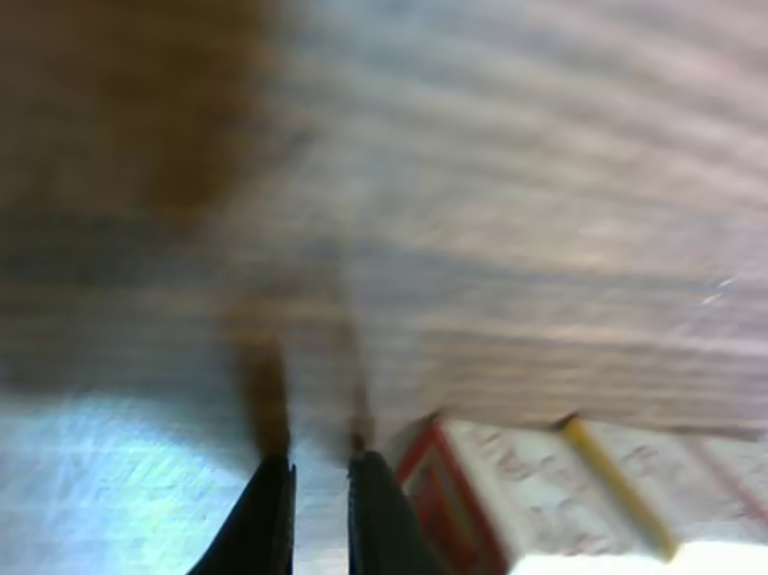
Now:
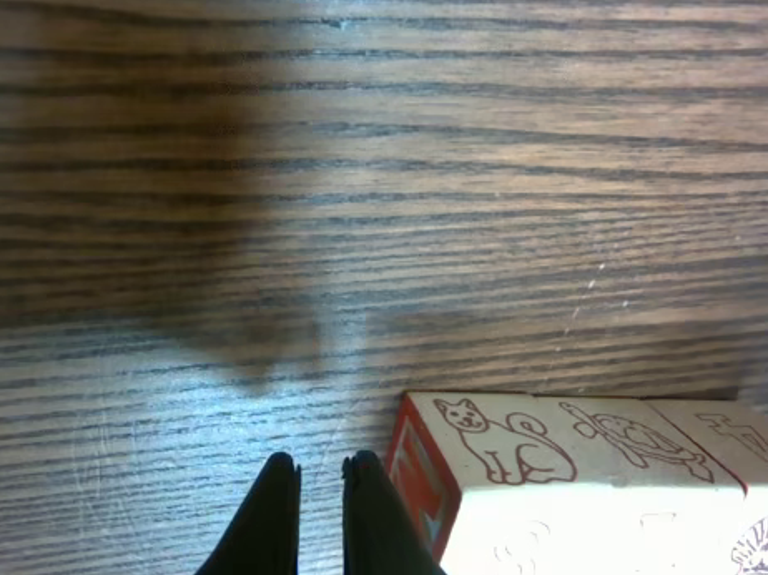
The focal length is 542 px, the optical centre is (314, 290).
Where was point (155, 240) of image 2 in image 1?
[256, 140]
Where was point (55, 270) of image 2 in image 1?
[106, 153]
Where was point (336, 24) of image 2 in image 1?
out of view
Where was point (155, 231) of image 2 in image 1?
[259, 129]
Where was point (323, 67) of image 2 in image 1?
out of view
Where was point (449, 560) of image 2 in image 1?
out of view
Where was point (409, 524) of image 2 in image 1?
on the gripper
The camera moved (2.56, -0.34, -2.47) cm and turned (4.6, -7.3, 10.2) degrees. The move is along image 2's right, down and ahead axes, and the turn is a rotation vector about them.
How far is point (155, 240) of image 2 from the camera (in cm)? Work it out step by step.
Match in image 1: (256, 140)
Lens distortion: small
Without the rotation = (256, 140) rotated by (-4.6, 7.3, -10.2) degrees = (304, 193)
Disparity in x = 304 - 155 = 149 px
Pixels from centre = 304 - 314 = -10 px
Depth = (focal length * move right - pixels from centre * move ahead) / disparity = (542 * 2.56 - (-10) * (-2.47)) / 149 = (1387.52 - 24.7) / 149 = 1362.82 / 149 = 9.1 cm
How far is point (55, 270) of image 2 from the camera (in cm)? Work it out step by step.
Match in image 1: (106, 153)
Lens distortion: small
Without the rotation = (106, 153) rotated by (-4.6, 7.3, -10.2) degrees = (168, 234)
Disparity in x = 168 - 55 = 113 px
Pixels from centre = 168 - 314 = -146 px
Depth = (focal length * move right - pixels from centre * move ahead) / disparity = (542 * 2.56 - (-146) * (-2.47)) / 113 = (1387.52 - 360.62) / 113 = 1026.9 / 113 = 9.1 cm
